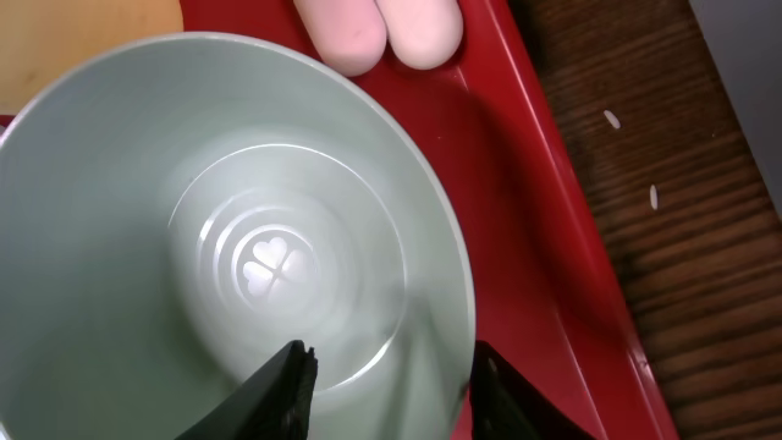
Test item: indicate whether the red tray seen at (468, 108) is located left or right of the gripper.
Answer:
Should be right.
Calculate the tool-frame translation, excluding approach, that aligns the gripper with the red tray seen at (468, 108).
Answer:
In the gripper's own frame, pointing the fingers straight at the red tray seen at (468, 108) calls for a shift of 2.4 centimetres right and 5.0 centimetres up.
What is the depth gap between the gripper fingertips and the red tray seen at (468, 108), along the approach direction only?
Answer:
The red tray seen at (468, 108) is 5.3 centimetres ahead.
